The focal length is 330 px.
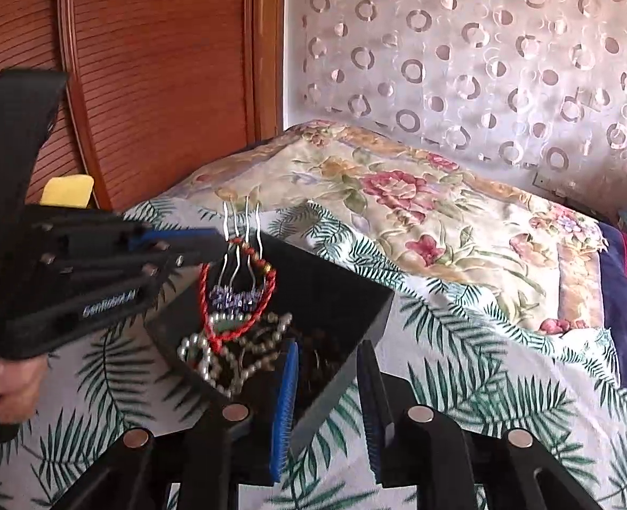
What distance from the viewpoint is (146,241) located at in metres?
0.161

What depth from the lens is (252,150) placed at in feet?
3.901

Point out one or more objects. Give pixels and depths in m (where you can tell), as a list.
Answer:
- silver hair comb [239, 252]: 0.263 m
- yellow plush toy [68, 190]: 0.503 m
- wooden headboard [143, 44]: 0.717 m
- black jewelry box [361, 305]: 0.235 m
- red cord bracelet [244, 305]

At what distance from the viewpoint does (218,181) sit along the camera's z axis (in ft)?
3.070

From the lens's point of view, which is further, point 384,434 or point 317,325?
point 317,325

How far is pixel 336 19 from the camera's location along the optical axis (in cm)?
166.7

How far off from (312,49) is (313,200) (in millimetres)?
1509

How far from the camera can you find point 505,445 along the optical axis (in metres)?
0.057

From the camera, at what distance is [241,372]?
0.738 feet

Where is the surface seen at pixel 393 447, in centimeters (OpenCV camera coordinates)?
(1.9, 4.7, 6.9)

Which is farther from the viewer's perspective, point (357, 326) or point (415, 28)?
point (415, 28)

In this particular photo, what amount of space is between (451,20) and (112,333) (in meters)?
1.979

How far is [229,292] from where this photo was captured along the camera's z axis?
25.7 centimetres

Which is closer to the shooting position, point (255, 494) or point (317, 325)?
point (255, 494)

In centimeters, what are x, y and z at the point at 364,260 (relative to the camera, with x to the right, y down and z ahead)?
(11.3, 1.2, 72.7)

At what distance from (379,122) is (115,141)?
1622 mm

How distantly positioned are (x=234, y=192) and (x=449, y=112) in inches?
56.82

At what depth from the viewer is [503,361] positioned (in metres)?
0.235
